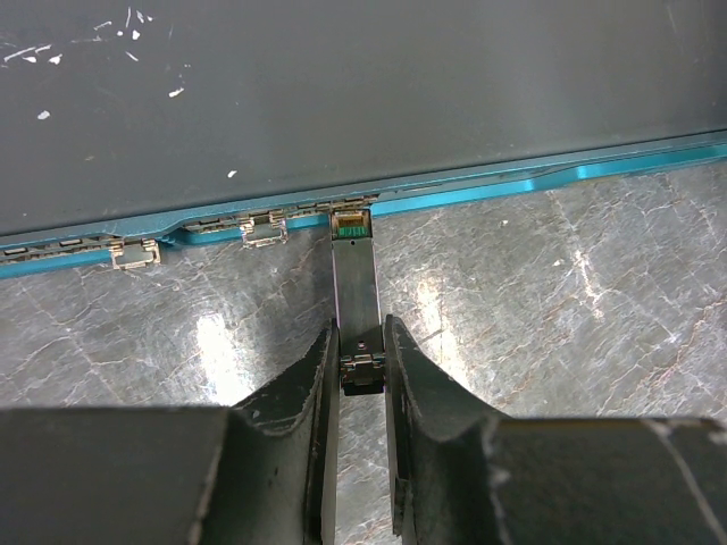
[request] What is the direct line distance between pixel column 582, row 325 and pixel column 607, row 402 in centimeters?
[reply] roughly 3.2 centimeters
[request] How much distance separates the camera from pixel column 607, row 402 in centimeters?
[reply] roughly 17.0 centimeters
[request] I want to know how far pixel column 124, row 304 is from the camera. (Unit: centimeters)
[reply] roughly 14.7 centimeters
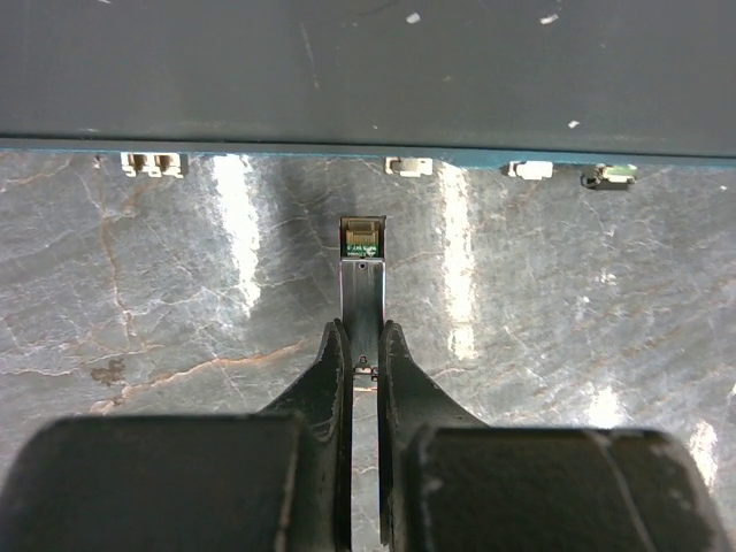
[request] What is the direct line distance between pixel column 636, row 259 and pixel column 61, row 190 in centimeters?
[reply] roughly 20.4 centimeters
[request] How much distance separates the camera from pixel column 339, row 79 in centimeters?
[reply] roughly 10.0 centimeters
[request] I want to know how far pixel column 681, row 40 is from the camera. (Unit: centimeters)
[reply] roughly 10.6 centimeters
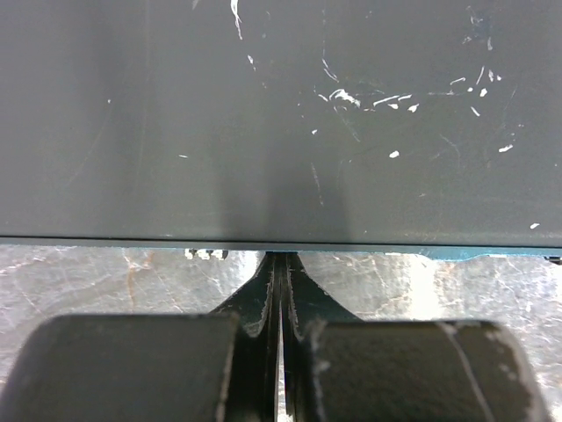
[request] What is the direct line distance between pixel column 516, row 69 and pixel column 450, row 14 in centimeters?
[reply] roughly 2.3 centimeters
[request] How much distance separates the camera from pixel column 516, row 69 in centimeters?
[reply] roughly 9.1 centimeters
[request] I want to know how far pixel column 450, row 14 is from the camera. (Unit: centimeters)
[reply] roughly 9.1 centimeters
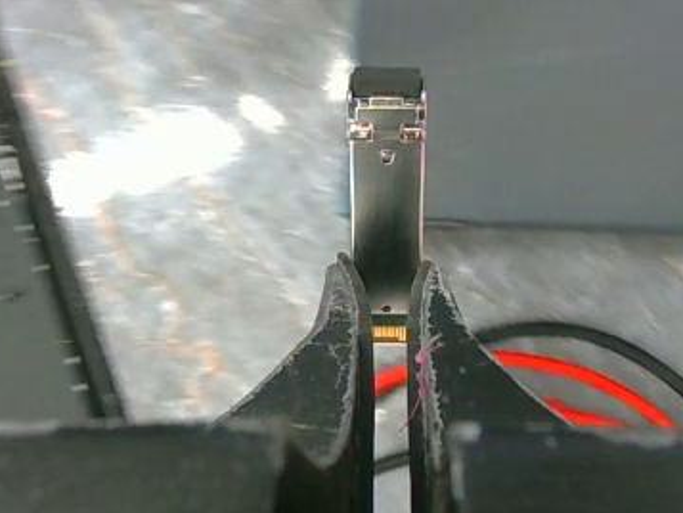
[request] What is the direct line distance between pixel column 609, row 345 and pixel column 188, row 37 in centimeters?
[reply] roughly 22.4 centimeters
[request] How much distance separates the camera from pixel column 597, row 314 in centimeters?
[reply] roughly 31.0 centimeters
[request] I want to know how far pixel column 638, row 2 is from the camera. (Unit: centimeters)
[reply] roughly 26.7 centimeters
